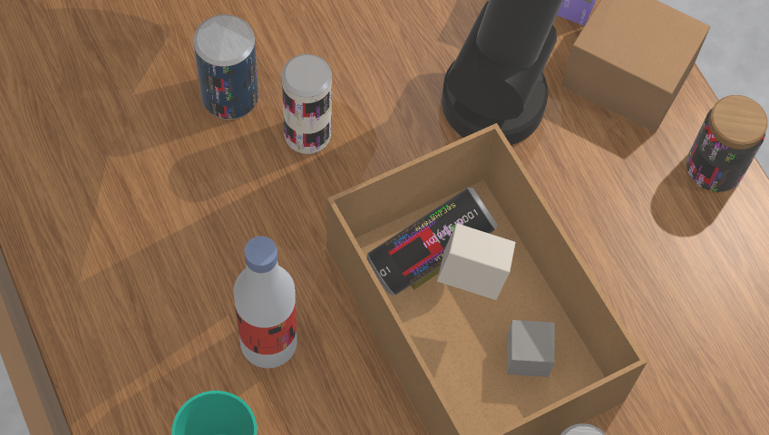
Question: Give an estimate of the distance between the bottle @ column 265, row 306 and the can @ column 227, row 66.
Answer: 30 cm

Question: Where along the depth axis is the bottle @ column 265, row 306, counting from the camera?
Answer: 140 cm

Question: How far apart are the block @ column 530, row 348 and the point at column 761, row 152 in real space, point to point?
Answer: 124 cm

Question: How far back from the lens is the point at column 618, row 48?
Answer: 162 cm

Question: What's the length of the vector from the point at column 147, row 87 to the point at column 460, row 66?
Answer: 37 cm

Question: Please tell me the depth of the block @ column 530, row 348 as seen from the camera.
Answer: 151 cm

